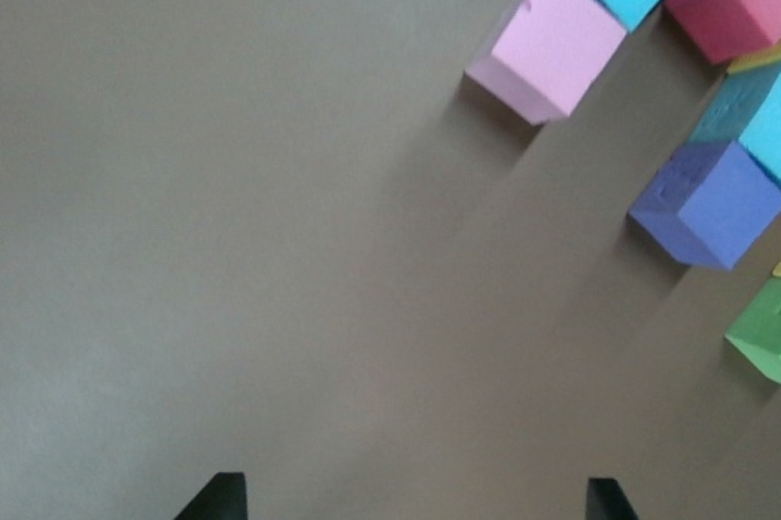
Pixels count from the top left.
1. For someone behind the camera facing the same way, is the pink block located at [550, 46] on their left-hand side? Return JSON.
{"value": "no"}
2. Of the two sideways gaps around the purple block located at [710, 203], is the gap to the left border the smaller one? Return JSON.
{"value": "no"}
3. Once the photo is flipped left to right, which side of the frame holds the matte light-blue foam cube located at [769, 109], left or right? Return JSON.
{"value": "left"}
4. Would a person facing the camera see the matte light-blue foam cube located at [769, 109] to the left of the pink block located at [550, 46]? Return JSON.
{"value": "yes"}
